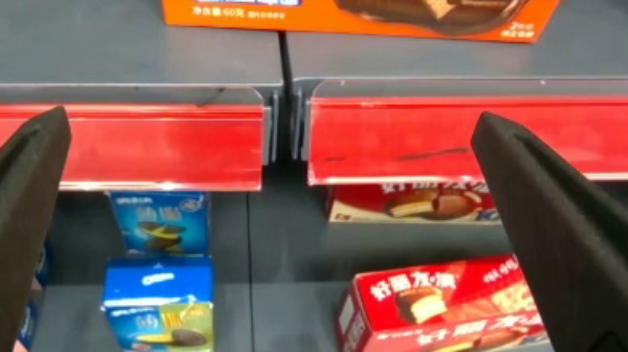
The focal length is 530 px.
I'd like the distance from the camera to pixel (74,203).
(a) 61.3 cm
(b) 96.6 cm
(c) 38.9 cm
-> a
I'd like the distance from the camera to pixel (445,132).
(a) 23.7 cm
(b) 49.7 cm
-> a
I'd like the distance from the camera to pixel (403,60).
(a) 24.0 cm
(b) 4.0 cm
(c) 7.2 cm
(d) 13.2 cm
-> a
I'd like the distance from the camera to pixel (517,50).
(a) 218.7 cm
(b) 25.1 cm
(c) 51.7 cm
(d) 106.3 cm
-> b
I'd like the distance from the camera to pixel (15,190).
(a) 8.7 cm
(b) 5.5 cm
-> a
